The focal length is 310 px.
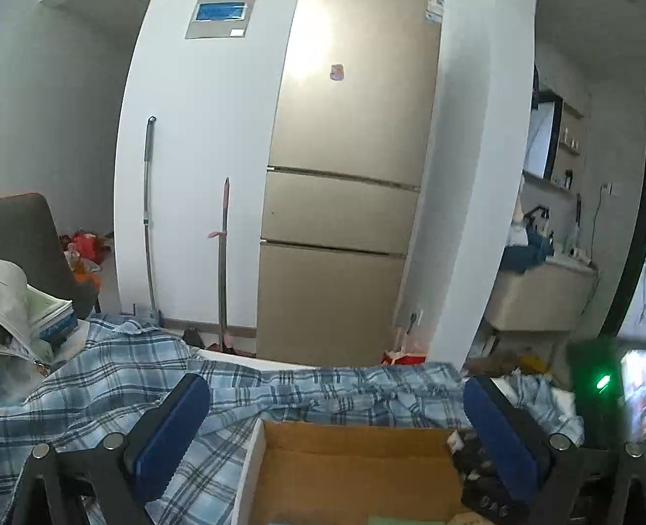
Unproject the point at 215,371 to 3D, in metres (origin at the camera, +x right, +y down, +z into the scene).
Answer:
(-0.130, 0.127, 0.333)

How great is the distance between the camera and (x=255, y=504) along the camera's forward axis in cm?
18.4

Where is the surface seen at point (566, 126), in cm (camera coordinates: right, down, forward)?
(157.3, -94.8, 137.9)

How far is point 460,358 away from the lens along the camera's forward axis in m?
1.36

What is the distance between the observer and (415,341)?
1454 mm

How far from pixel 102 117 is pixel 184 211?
7.262 ft

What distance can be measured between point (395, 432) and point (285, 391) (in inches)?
5.24

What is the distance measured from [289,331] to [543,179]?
1727mm

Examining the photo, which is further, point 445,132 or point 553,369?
point 553,369

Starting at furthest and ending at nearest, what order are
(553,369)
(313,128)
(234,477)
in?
(553,369)
(313,128)
(234,477)

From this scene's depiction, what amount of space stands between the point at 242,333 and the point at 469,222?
1.29 meters

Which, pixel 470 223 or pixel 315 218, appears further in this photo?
pixel 470 223

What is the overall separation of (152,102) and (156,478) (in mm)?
1720

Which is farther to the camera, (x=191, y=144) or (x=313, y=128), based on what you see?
(x=191, y=144)

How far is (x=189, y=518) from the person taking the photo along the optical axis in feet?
0.52

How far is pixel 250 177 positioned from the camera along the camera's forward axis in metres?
1.43

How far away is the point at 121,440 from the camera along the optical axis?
6.1 cm

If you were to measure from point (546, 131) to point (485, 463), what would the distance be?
7.061 ft

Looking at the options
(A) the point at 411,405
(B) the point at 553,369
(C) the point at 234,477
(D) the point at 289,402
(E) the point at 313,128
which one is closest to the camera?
(C) the point at 234,477

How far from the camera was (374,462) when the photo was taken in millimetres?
243

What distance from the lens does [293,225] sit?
3.344 feet

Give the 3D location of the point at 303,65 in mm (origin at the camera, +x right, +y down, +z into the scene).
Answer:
(-71, -643, 847)

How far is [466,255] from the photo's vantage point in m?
1.18
